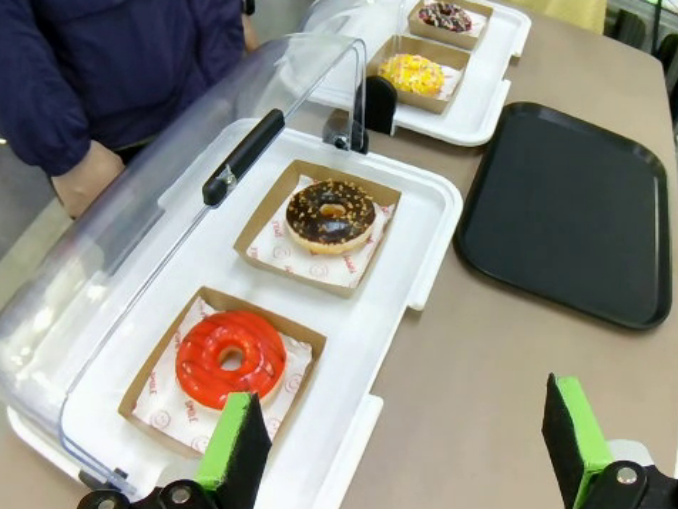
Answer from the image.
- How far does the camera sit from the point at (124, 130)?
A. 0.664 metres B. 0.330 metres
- A. 0.664 metres
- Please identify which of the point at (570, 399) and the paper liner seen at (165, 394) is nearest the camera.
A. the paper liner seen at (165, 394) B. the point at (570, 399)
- B. the point at (570, 399)
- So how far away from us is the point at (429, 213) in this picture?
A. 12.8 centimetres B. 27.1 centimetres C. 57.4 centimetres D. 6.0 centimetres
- C. 57.4 centimetres
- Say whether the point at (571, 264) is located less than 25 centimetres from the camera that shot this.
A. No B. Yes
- A. No
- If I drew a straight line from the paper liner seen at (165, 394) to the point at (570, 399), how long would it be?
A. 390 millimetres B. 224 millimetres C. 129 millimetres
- A. 390 millimetres
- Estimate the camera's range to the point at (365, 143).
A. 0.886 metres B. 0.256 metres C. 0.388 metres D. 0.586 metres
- D. 0.586 metres
